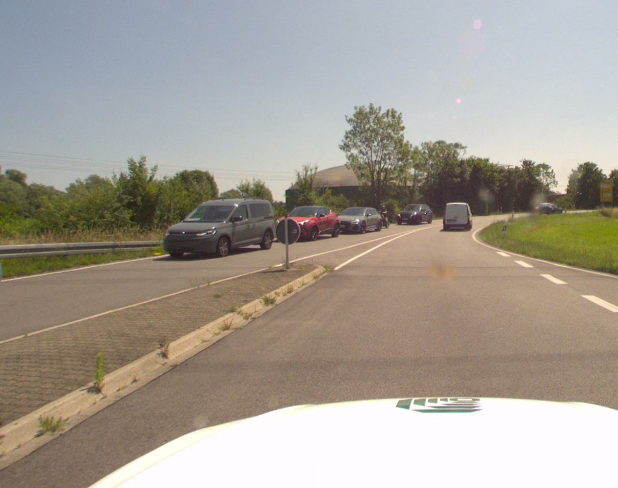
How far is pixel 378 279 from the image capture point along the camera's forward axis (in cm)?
1111

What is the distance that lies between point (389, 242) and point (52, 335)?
16720 millimetres

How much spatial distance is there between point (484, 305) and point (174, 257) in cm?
1188

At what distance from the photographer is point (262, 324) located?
24.0 ft

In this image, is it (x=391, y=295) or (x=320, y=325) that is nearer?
(x=320, y=325)

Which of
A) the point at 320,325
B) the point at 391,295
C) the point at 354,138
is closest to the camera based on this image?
the point at 320,325

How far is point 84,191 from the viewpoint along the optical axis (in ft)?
95.0

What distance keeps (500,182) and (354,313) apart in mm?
69484

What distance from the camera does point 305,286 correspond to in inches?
408

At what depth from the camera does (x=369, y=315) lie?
745cm

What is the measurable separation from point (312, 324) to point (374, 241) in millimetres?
16702

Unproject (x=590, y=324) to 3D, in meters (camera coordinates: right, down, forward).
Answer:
(3.57, 1.04, 6.00)

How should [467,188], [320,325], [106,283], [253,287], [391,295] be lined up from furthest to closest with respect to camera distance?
[467,188]
[106,283]
[253,287]
[391,295]
[320,325]

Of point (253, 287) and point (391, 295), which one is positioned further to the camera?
point (253, 287)

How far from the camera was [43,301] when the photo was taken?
10067 mm

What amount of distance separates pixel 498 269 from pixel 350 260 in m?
4.30

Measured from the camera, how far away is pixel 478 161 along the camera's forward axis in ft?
199

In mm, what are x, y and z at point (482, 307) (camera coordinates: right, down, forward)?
(2673, 983, 7586)

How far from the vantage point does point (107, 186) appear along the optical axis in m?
29.7

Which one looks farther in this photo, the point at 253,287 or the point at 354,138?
the point at 354,138

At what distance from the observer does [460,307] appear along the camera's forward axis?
25.2ft

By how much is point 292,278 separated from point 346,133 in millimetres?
34464

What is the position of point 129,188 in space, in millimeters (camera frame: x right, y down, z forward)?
(-9116, -3023, 30459)
